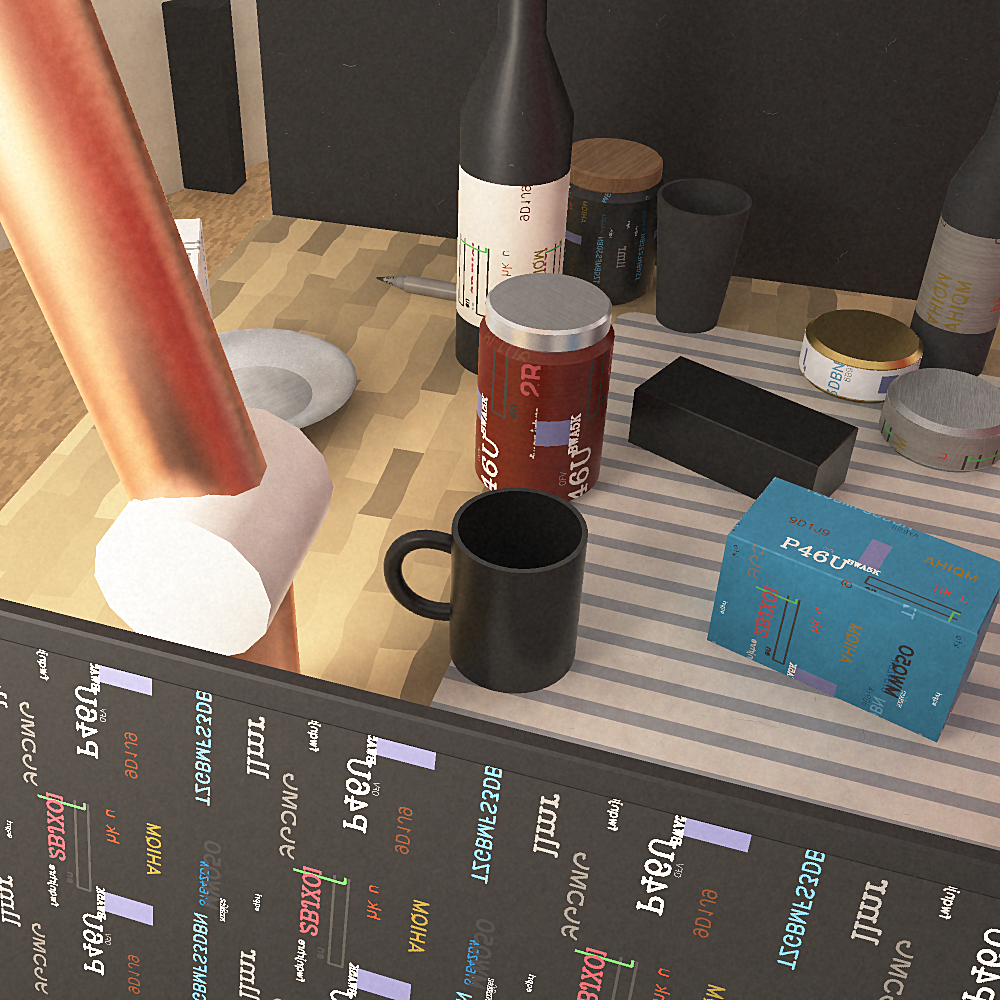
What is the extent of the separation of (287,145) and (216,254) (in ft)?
6.152

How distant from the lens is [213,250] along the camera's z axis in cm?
292.3

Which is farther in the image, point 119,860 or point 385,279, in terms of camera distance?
point 385,279

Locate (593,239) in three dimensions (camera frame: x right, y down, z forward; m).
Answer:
(0.073, -0.203, 0.956)

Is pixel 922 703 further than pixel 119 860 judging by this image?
Yes

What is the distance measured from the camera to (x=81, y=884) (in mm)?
393

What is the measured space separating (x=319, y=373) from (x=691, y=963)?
610mm

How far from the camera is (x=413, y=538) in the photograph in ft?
2.076

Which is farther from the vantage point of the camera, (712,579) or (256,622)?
(712,579)

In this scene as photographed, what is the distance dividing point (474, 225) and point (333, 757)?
555mm

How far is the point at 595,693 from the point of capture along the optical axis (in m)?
0.649

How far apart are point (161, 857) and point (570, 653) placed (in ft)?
1.018

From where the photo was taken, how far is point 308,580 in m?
0.715

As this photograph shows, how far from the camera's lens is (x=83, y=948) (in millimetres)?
404

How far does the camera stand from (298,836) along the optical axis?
361mm

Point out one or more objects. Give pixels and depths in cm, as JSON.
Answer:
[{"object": "jar", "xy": [543, 384], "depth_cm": 71.4}]

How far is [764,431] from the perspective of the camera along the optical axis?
2.542 feet

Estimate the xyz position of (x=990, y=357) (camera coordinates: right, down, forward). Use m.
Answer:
(0.382, -0.111, 0.955)
